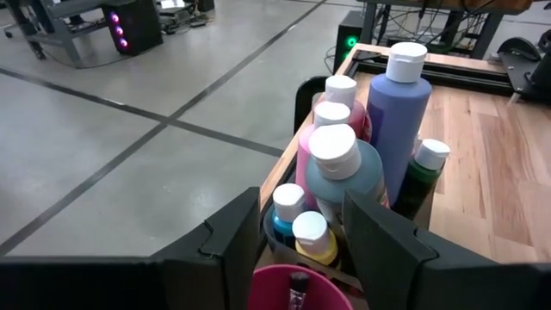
<question>Is the end effector offset to the right relative to the tall blue bottle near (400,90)? (Y/N)</question>
<answer>N</answer>
<question>Which way should the gripper move sideways to get away from the pink cup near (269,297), left or right?</question>
<answer>right</answer>
<question>To reach the tall blue bottle in this image, which way should the pink cup go vertically?</question>
<answer>up</answer>
<question>Would advancing the gripper 50 millimeters along its pointing direction leave the fingertips short of the point level with the pink cup? (Y/N)</question>
<answer>N</answer>
